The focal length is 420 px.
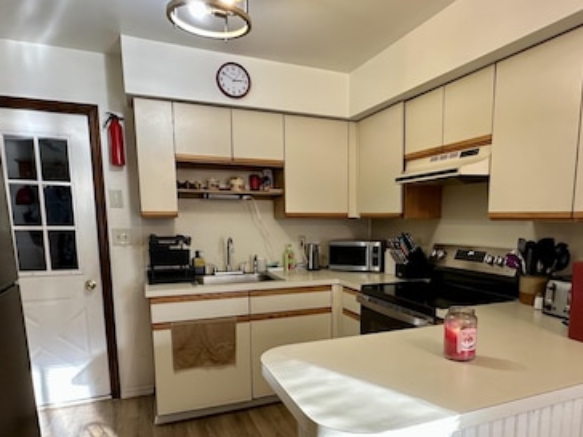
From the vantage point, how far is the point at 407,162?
279cm

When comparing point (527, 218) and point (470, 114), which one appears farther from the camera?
point (470, 114)

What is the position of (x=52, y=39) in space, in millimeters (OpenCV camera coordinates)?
(-1465, -1082, 3017)

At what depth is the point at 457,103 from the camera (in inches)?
91.2

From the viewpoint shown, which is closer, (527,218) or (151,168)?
(527,218)

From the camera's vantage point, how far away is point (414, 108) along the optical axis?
2.69m

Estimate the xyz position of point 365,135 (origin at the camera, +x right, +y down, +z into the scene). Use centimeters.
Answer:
(59, -61, 326)

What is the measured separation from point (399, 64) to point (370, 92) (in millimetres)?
356

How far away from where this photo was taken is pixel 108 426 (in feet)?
9.03

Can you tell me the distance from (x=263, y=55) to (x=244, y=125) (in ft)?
1.55

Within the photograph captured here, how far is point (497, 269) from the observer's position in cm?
238

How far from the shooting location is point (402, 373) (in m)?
1.08

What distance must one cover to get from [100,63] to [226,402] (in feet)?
8.19

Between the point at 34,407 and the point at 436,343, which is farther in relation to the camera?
the point at 34,407

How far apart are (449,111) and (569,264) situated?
1.06 meters

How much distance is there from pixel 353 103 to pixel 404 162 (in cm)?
73

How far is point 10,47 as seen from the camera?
3.08m

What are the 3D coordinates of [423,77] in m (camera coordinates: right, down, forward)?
(0.78, -0.79, 2.45)

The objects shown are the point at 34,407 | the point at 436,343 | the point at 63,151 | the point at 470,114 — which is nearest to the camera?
the point at 436,343

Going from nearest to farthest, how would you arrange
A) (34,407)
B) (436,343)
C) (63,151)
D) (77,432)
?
(436,343), (34,407), (77,432), (63,151)

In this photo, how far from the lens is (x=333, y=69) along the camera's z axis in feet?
10.7

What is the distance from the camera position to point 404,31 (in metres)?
2.58

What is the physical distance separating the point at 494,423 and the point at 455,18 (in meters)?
2.02
